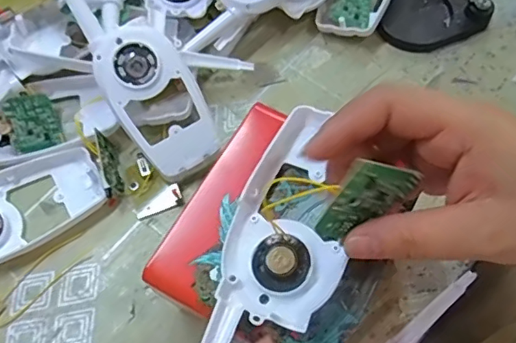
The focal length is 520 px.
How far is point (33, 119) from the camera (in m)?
0.379
